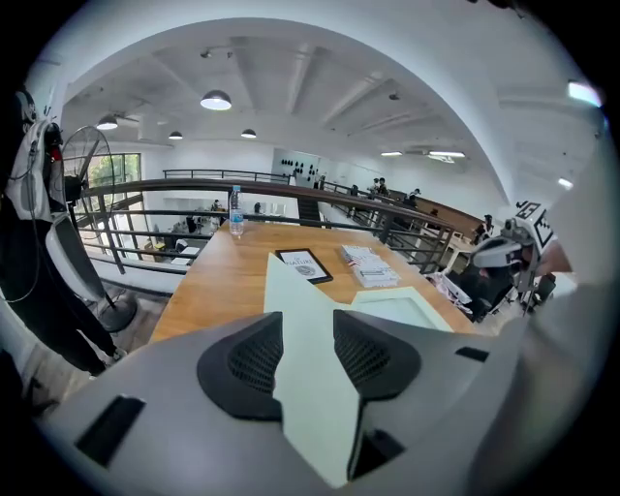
- Can you see whether the spot at (437, 279) or the spot at (211, 143) is farther from the camera?
- the spot at (211, 143)
- Of the two, the spot at (386, 150) and the spot at (418, 285), which one is farther back?
- the spot at (386, 150)
- Estimate the distance that separates the spot at (386, 150) and the spot at (287, 237). Don't use digits.
- seven hundred thirty-nine centimetres
- How far away does the spot at (287, 237) sit from the point where this was shot? Don't use digits.
- seventy-three centimetres
- Calculate the distance from the spot at (394, 267) to the spot at (437, 279). Don't use digits.
- eighty-one centimetres
- I'm trying to tell which is farther from the camera, the spot at (394, 267) or the spot at (288, 147).
- the spot at (288, 147)
